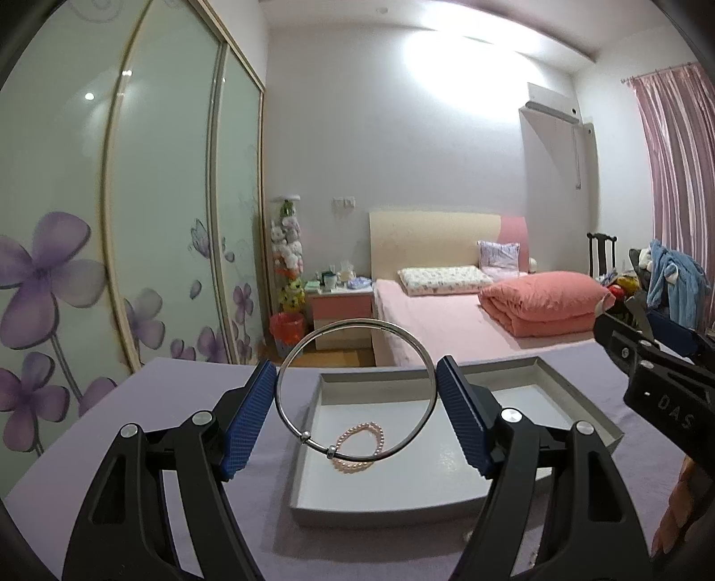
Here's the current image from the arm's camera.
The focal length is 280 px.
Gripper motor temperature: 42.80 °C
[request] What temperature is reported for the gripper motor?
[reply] 42.80 °C
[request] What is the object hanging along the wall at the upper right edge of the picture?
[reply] It is a pink striped curtain.
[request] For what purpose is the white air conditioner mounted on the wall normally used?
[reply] Cooling or heating the room
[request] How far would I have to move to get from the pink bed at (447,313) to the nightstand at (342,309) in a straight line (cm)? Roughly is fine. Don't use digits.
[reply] seventy-eight centimetres
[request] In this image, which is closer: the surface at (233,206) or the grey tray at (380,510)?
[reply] the grey tray at (380,510)
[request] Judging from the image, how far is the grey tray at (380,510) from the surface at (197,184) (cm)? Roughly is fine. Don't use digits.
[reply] one hundred forty-five centimetres
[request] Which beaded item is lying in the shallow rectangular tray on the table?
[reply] A pink beaded bracelet
